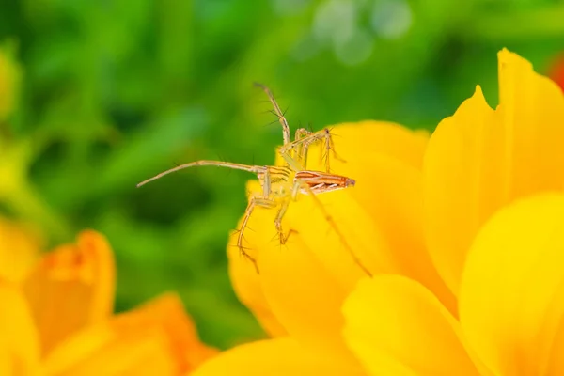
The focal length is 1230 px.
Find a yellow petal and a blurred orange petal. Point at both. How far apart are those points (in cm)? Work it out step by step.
Yellow petal: pixel (339, 238), depth ≈ 10.1 cm
Blurred orange petal: pixel (71, 288), depth ≈ 12.2 cm
Difference across the image ≈ 2.6 cm
Depth difference = 12.2 − 10.1 = 2.1 cm
Total distance = √(difference across the image² + depth difference²) = √(2.6² + 2.1²) = 3.3 cm
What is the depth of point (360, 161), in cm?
10.4
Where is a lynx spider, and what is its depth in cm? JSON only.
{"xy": [286, 179], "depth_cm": 10.4}
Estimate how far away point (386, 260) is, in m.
0.104
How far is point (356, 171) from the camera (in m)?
0.105
